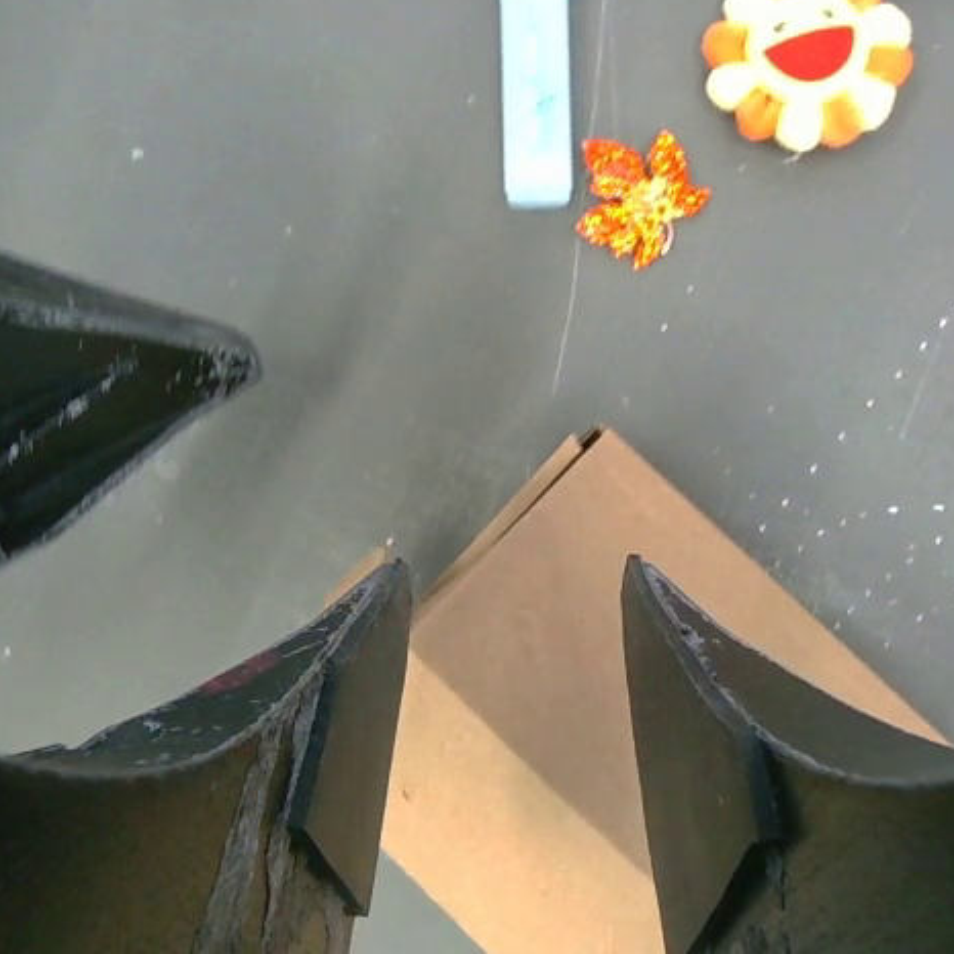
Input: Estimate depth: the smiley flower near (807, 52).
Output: approx. 265 millimeters
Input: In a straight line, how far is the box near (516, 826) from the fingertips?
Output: approx. 69 millimeters
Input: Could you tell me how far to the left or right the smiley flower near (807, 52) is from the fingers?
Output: right 95 millimeters
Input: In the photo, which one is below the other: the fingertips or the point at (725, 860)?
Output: the point at (725, 860)
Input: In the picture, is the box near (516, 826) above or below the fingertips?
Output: below
